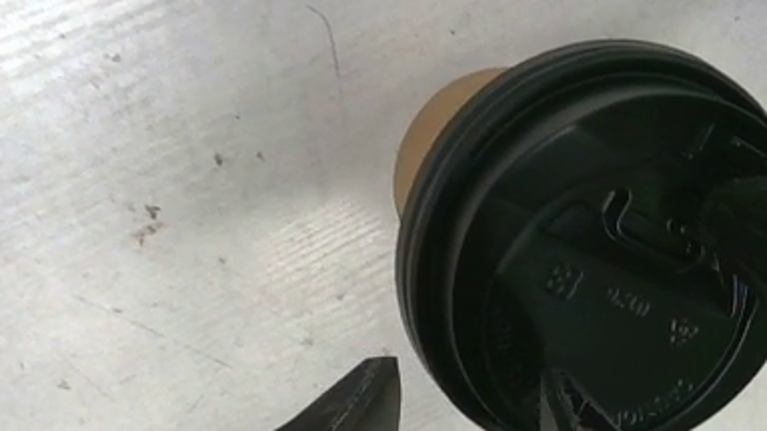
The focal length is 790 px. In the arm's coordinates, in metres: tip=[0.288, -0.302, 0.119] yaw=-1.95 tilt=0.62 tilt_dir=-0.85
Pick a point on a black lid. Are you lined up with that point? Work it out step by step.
Black lid: pixel (551, 251)
Where the gripper would land if lowered straight down: (461, 372)
Error right in the image: about 0.017 m
Error up in the image: about 0.023 m
Image right, in the arm's axes = (cos(yaw), sin(yaw)) = (cos(-1.95), sin(-1.95)) = (-0.370, -0.929)
Image up, in the arm's axes = (-sin(yaw), cos(yaw)) = (0.929, -0.370)
Move = error right * image right + error up * image up = 0.017 * (-0.370, -0.929) + 0.023 * (0.929, -0.370) = (0.015, -0.024) m
Goal = tip + move = (0.288, -0.302) + (0.015, -0.024) = (0.303, -0.326) m
Length of the move = sqrt(0.015^2 + (-0.024)^2) = 0.028 m
Lined up (within 0.02 m)? 0.028 >= 0.02, so no
